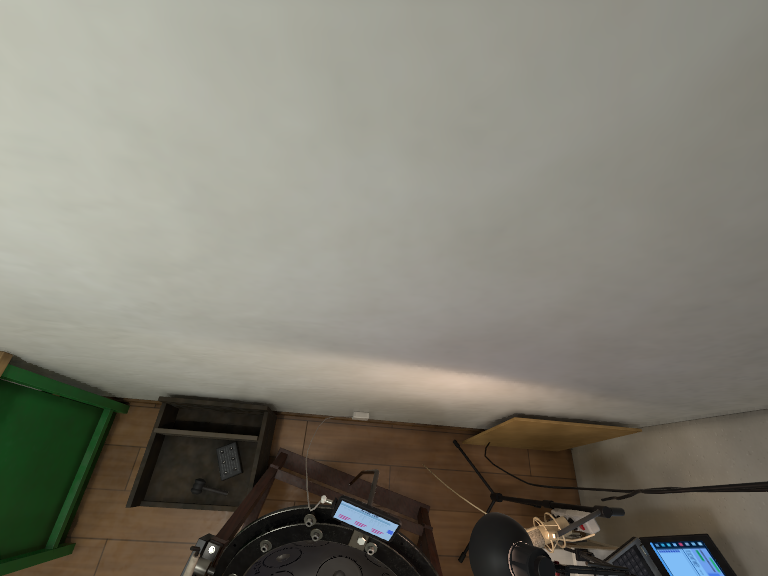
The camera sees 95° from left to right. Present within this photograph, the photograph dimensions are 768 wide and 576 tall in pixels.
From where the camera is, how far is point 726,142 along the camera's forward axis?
1.021 ft

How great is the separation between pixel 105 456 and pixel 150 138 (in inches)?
80.44

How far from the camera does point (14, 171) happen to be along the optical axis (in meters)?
0.399

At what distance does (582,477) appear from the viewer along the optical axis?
76.77 inches

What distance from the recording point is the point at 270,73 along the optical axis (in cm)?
28.2

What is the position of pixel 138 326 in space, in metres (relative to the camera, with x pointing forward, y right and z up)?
(0.833, -0.586, -0.092)

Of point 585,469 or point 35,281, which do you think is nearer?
point 35,281

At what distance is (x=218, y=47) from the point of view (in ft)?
0.876

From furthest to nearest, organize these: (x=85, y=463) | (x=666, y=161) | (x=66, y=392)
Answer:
1. (x=85, y=463)
2. (x=66, y=392)
3. (x=666, y=161)

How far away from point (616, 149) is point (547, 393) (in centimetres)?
102.2

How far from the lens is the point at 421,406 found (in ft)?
4.947

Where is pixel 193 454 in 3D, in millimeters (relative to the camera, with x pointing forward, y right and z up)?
(1614, -880, -769)

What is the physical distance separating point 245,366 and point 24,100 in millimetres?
893

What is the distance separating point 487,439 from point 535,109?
186.9cm

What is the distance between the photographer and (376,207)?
414 millimetres

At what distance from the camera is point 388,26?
0.812 feet

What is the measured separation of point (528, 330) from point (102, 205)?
2.388 ft

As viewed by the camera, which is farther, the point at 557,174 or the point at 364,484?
the point at 364,484

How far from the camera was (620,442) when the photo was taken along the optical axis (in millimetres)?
1724

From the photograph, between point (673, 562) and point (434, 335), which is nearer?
point (434, 335)

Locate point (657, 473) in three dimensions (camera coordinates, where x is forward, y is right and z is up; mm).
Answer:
(1512, 1183, -802)

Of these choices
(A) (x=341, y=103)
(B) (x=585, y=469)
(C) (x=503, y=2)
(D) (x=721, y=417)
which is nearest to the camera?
(C) (x=503, y=2)

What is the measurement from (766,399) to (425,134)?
142.6cm
